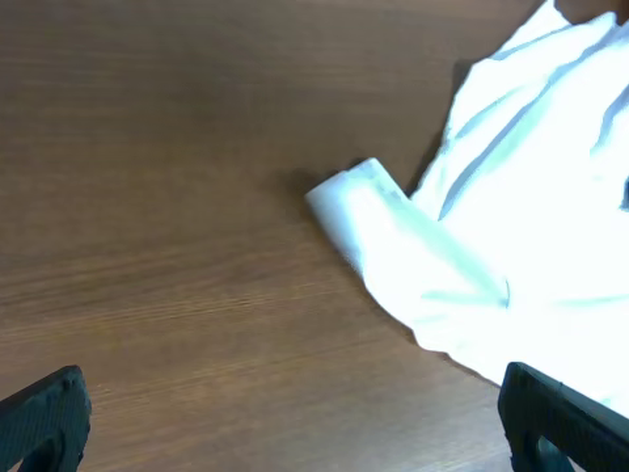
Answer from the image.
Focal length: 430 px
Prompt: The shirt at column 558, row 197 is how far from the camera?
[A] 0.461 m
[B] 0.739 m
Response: [A]

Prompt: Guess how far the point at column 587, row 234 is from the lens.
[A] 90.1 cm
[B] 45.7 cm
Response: [B]

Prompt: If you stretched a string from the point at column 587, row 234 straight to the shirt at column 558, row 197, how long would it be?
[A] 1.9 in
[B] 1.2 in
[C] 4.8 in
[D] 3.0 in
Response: [A]

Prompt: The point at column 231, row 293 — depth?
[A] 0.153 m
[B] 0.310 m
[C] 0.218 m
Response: [B]

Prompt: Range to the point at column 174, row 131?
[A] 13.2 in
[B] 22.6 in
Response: [A]

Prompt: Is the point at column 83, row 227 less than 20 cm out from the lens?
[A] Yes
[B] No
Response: [B]

